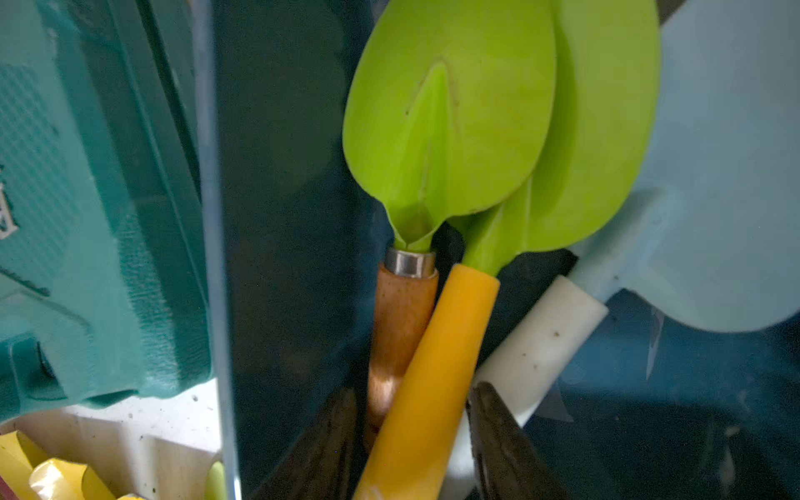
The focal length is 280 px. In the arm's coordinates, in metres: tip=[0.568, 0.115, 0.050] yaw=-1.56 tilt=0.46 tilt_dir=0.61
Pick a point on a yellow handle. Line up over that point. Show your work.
Yellow handle: at (406, 462)
Going straight down, the gripper lands at: (408, 404)
Error right in the picture ≈ 0.003 m
Error up in the picture ≈ -0.009 m
Picture right, in the arm's axes = (cos(yaw), sin(yaw)) = (cos(-1.56), sin(-1.56)) = (0.011, -1.000)
Picture up, in the arm's axes = (-sin(yaw), cos(yaw)) = (1.000, 0.011)
Move = error right * picture right + error up * picture up = 0.003 * (0.011, -1.000) + (-0.009) * (1.000, 0.011) = (-0.009, -0.003) m
Target = tip + move = (0.568, 0.115) + (-0.009, -0.003) = (0.559, 0.112) m
Distance to move = sqrt((-0.009)^2 + (-0.003)^2) = 0.009 m
Lined up to begin with (within 0.02 m)? 0.009 < 0.02, so yes
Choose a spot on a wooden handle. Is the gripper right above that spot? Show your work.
Wooden handle: at (404, 296)
Going straight down, the gripper lands at: (408, 404)
Error right in the picture ≈ -0.003 m
Error up in the picture ≈ 0.034 m
Picture right, in the arm's axes = (cos(yaw), sin(yaw)) = (cos(-1.56), sin(-1.56)) = (0.011, -1.000)
Picture up, in the arm's axes = (-sin(yaw), cos(yaw)) = (1.000, 0.011)
Move = error right * picture right + error up * picture up = -0.003 * (0.011, -1.000) + 0.034 * (1.000, 0.011) = (0.034, 0.003) m
Target = tip + move = (0.568, 0.115) + (0.034, 0.003) = (0.602, 0.118) m
Distance to move = sqrt(0.034^2 + 0.003^2) = 0.034 m
Lined up (within 0.02 m)? 0.034 >= 0.02, so no
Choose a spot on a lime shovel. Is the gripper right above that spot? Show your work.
Lime shovel: at (454, 87)
Going straight down, the gripper lands at: (408, 404)
Error right in the picture ≈ 0.013 m
Error up in the picture ≈ 0.096 m
Picture right, in the arm's axes = (cos(yaw), sin(yaw)) = (cos(-1.56), sin(-1.56)) = (0.011, -1.000)
Picture up, in the arm's axes = (-sin(yaw), cos(yaw)) = (1.000, 0.011)
Move = error right * picture right + error up * picture up = 0.013 * (0.011, -1.000) + 0.096 * (1.000, 0.011) = (0.096, -0.012) m
Target = tip + move = (0.568, 0.115) + (0.096, -0.012) = (0.664, 0.103) m
Distance to move = sqrt(0.096^2 + (-0.012)^2) = 0.097 m
Lined up (within 0.02 m)? 0.097 >= 0.02, so no
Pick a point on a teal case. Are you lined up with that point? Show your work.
Teal case: at (104, 334)
Going straight down, the gripper lands at: (408, 404)
Error right in the picture ≈ -0.110 m
Error up in the picture ≈ 0.018 m
Picture right, in the arm's axes = (cos(yaw), sin(yaw)) = (cos(-1.56), sin(-1.56)) = (0.011, -1.000)
Picture up, in the arm's axes = (-sin(yaw), cos(yaw)) = (1.000, 0.011)
Move = error right * picture right + error up * picture up = -0.110 * (0.011, -1.000) + 0.018 * (1.000, 0.011) = (0.017, 0.110) m
Target = tip + move = (0.568, 0.115) + (0.017, 0.110) = (0.585, 0.225) m
Distance to move = sqrt(0.017^2 + 0.110^2) = 0.111 m
Lined up (within 0.02 m)? 0.111 >= 0.02, so no
